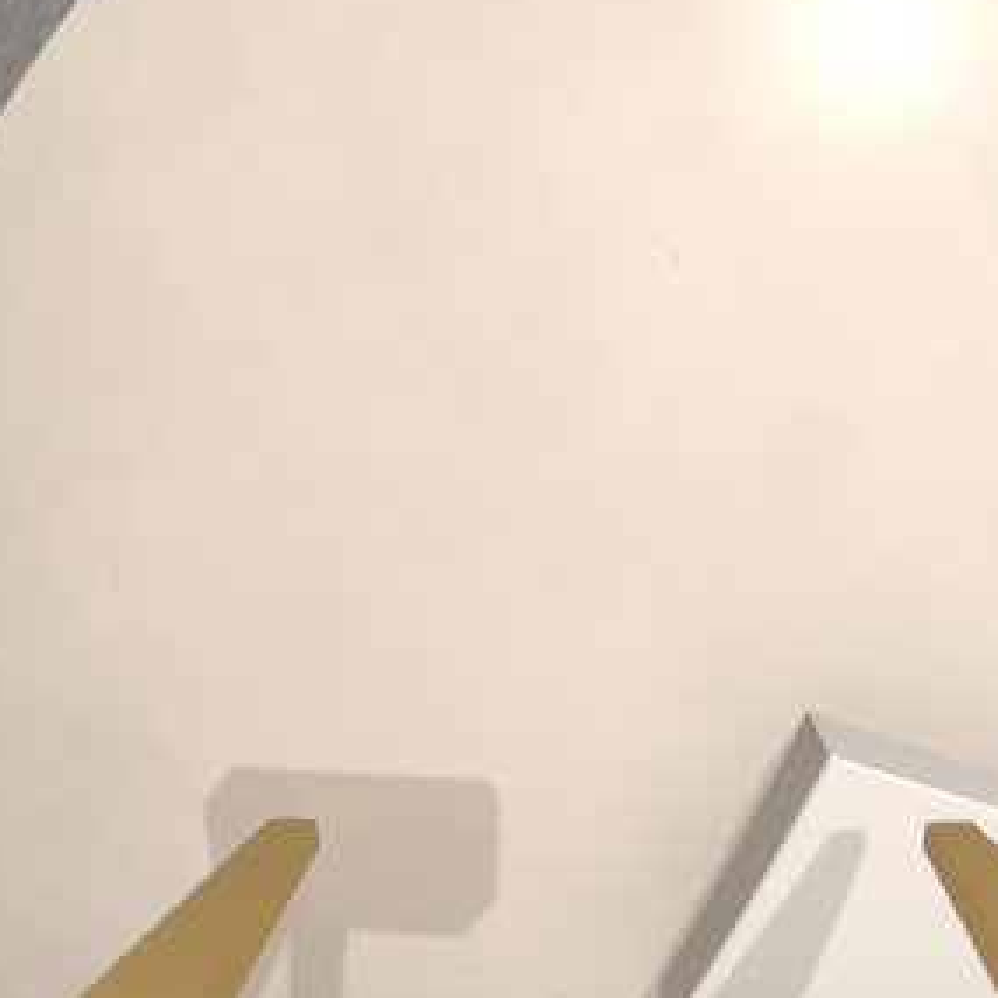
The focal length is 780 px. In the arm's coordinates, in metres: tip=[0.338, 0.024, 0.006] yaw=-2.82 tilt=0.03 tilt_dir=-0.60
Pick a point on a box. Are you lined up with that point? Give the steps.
Box: at (873, 922)
Going straight down, the gripper lands at: (626, 719)
Offset right in the image ≈ 0.058 m
Offset up in the image ≈ -0.041 m
Image right, in the arm's axes = (cos(yaw), sin(yaw)) = (cos(-2.82), sin(-2.82)) = (-0.949, -0.316)
Image up, in the arm's axes = (-sin(yaw), cos(yaw)) = (0.316, -0.949)
Move = offset right × image right + offset up × image up = 0.058 × (-0.949, -0.316) + (-0.041) × (0.316, -0.949) = (-0.068, 0.021) m
New position = tip + move = (0.338, 0.024) + (-0.068, 0.021) = (0.270, 0.045) m
Distance to move = √((-0.068)² + 0.021²) = 0.071 m
Lined up (within 0.02 m)? 0.071 ≥ 0.02, so no
